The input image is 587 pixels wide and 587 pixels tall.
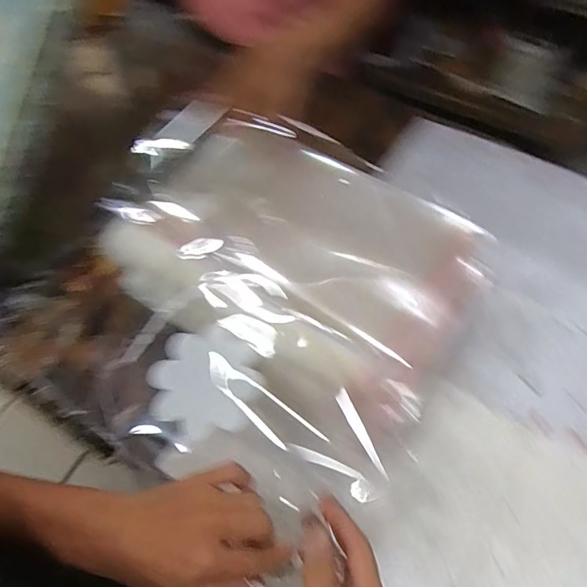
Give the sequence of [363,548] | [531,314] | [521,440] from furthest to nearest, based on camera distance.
[531,314] > [521,440] > [363,548]

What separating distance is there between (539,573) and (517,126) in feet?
5.008

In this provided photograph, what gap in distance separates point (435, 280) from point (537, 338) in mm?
150

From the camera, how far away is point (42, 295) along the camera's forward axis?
672 mm

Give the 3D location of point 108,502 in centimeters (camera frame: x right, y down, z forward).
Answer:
(-14.5, 16.3, 36.9)

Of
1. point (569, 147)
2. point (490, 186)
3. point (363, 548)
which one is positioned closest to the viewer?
point (363, 548)

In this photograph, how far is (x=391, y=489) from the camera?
1.610 feet

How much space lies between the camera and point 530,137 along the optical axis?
1.623 metres

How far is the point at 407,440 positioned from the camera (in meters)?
0.503

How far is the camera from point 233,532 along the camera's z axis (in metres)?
0.349

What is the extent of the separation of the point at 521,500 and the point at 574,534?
5.7 cm

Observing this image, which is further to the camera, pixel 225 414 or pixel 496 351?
pixel 496 351

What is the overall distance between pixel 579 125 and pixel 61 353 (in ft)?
5.448

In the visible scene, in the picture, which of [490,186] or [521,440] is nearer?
[521,440]

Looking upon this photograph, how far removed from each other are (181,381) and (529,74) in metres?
1.562

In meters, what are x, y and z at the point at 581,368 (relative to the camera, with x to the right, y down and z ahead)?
(0.356, 0.093, 0.583)

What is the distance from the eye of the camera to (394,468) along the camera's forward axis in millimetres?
497

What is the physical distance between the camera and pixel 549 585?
1.510 ft

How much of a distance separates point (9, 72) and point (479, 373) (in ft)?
2.379

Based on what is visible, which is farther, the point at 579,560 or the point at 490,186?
the point at 490,186

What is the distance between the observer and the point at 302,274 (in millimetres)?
586

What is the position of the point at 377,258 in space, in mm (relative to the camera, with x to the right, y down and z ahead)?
(103, -44, 581)

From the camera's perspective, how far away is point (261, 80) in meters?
0.732
